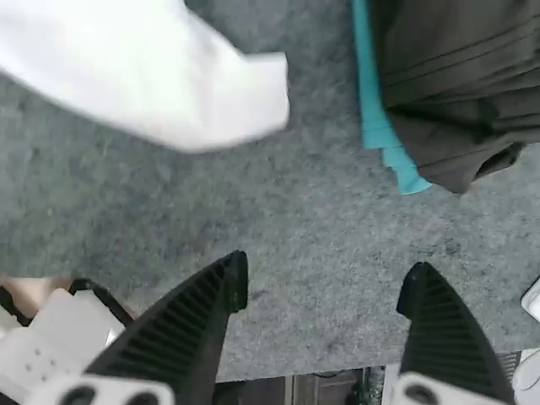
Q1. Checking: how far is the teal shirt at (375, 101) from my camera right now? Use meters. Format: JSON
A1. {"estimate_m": 0.235}

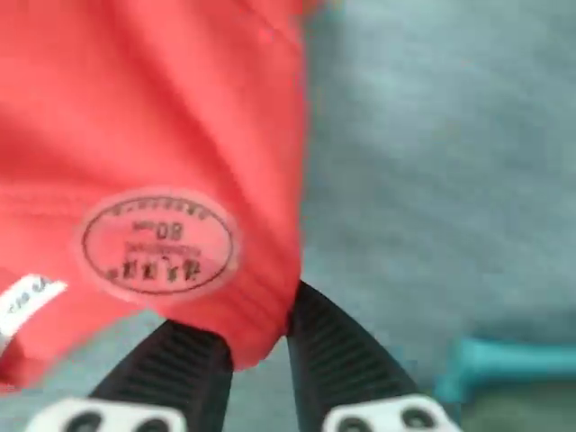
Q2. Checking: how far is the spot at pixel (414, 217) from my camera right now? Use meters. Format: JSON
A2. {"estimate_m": 0.142}

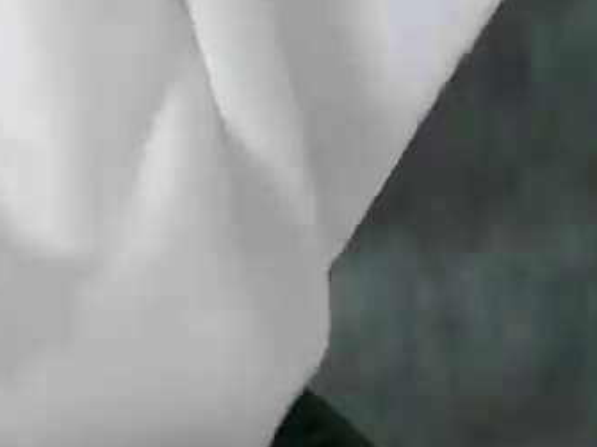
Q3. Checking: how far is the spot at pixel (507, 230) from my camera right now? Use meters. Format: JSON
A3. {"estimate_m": 0.232}

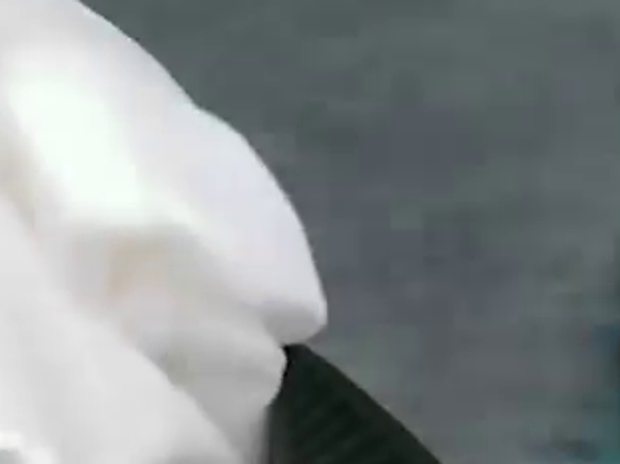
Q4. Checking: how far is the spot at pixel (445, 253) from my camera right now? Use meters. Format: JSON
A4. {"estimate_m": 0.257}

